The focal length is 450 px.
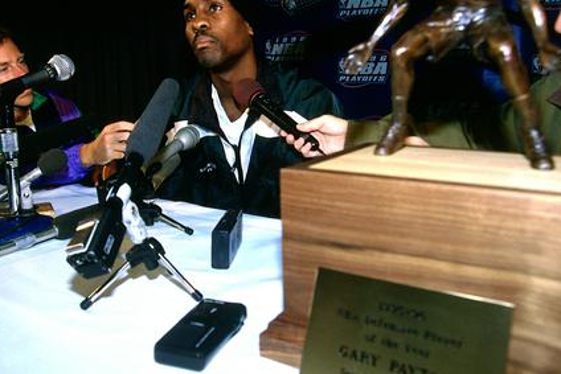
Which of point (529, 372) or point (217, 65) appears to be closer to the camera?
point (529, 372)

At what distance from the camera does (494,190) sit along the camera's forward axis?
1.52 feet

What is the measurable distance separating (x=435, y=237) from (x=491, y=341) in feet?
0.38

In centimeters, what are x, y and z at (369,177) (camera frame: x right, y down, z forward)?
(10, -1, 52)

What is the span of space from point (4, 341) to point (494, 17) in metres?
0.82

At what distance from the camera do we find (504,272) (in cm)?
48

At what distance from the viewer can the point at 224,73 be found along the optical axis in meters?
1.72

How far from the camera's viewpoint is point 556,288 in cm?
46

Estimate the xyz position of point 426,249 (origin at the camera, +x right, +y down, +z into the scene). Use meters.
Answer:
(0.16, 0.07, 0.51)

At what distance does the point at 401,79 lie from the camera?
2.06 feet

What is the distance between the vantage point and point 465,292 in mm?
504

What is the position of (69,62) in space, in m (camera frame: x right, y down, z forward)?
(-0.49, -0.29, 1.00)

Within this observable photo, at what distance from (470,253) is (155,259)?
0.48 metres

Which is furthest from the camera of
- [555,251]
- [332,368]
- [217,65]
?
[217,65]

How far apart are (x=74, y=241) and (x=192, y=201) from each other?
3.51 feet

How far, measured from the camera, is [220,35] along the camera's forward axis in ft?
5.22

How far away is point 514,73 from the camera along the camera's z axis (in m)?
0.58

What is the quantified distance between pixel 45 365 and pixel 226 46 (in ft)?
4.14

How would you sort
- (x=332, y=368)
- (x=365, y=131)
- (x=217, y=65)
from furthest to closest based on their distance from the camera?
1. (x=217, y=65)
2. (x=365, y=131)
3. (x=332, y=368)

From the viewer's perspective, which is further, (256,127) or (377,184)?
(256,127)

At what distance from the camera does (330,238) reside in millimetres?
566

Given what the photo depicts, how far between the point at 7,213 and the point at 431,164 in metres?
1.11

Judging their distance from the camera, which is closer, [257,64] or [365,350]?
[365,350]
